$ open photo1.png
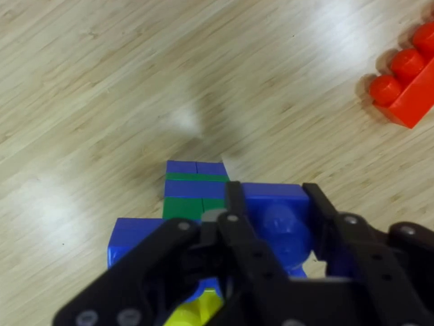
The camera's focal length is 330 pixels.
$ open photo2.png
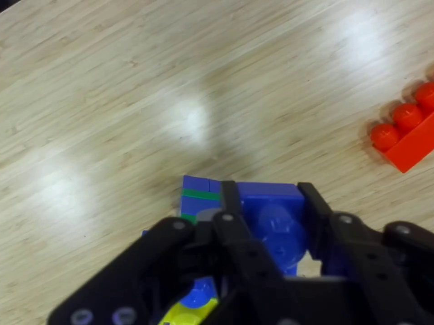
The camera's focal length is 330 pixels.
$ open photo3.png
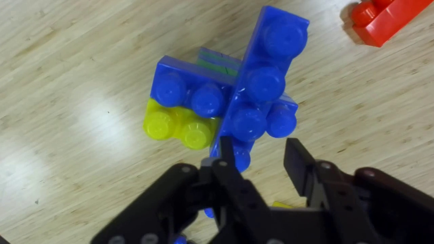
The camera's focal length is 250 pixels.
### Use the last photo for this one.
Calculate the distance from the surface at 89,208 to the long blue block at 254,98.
~444 millimeters

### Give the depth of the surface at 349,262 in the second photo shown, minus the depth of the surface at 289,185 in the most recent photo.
-365 millimeters

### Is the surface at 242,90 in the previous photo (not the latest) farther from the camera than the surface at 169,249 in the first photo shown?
Yep

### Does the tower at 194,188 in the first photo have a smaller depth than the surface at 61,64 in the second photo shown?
Yep

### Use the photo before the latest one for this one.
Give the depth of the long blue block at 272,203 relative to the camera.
~151 millimeters

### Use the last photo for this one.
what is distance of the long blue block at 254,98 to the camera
~173 millimeters

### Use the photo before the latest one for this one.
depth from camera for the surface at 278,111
~391 millimeters

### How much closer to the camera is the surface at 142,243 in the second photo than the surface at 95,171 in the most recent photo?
334 millimeters

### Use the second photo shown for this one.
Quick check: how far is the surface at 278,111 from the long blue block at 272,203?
~257 millimeters

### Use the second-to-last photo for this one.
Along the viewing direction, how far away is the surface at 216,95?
~380 millimeters

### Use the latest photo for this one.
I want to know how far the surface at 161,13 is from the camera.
~337 millimeters

